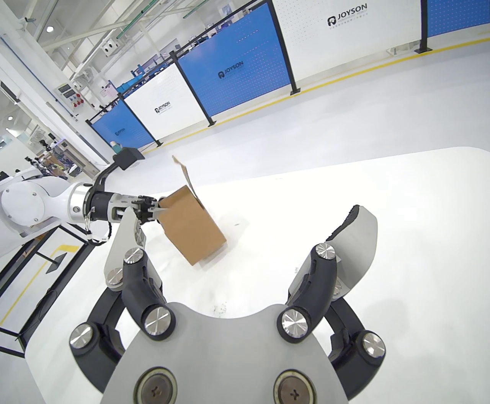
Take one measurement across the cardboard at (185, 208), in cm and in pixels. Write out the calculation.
True span ≈ 7.7 cm
Opposite edges: (160, 223), (200, 201)
Span in pixels = √((200 - 160)² + (223 - 201)²) = 46 px
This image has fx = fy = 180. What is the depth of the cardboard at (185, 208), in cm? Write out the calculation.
Depth = focal length × true span / span in pixels = 180 × 7.7 / 46 = 30.1 cm
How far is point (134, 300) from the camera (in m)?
0.066
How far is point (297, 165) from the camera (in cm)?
148.7
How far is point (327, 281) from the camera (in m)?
0.069
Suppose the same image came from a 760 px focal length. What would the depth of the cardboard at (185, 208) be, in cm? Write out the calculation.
Depth = focal length × true span / span in pixels = 760 × 7.7 / 46 = 127.2 cm
